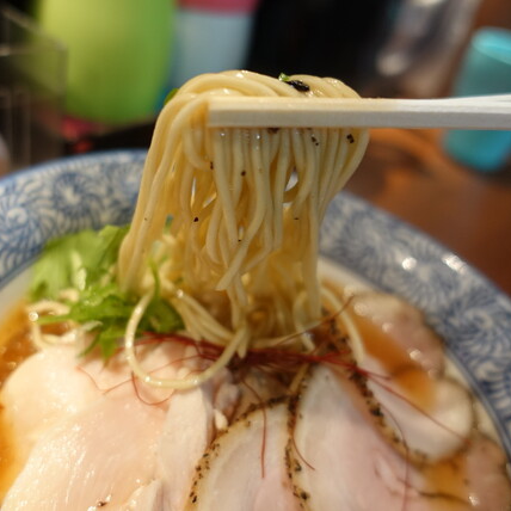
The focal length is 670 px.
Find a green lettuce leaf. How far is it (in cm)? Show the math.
Pixel: (97, 288)
Edge pixels: (45, 247), (170, 332)
Span in the image = sqrt((170 - 45)^2 + (332 - 247)^2) = 151 px
Actual span ≈ 6.3 cm
Depth = focal length * actual span / span in the image = 670 * 6.3 / 151 = 28.0 cm
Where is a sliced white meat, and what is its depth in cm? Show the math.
Pixel: (73, 388)
Edge pixels: (4, 410), (183, 355)
Span in the image = sqrt((183 - 4)^2 + (410 - 355)^2) = 187 px
Actual span ≈ 7.2 cm
Depth = focal length * actual span / span in the image = 670 * 7.2 / 187 = 25.8 cm
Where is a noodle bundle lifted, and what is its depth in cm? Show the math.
Pixel: (238, 215)
Edge pixels: (192, 382), (274, 79)
Span in the image = sqrt((274 - 192)^2 + (382 - 79)^2) = 314 px
Actual span ≈ 11.0 cm
Depth = focal length * actual span / span in the image = 670 * 11.0 / 314 = 23.5 cm
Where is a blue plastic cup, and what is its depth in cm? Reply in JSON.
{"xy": [498, 78], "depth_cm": 42.9}
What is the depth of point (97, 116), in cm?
38.5
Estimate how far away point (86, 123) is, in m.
0.389
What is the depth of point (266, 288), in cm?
27.8
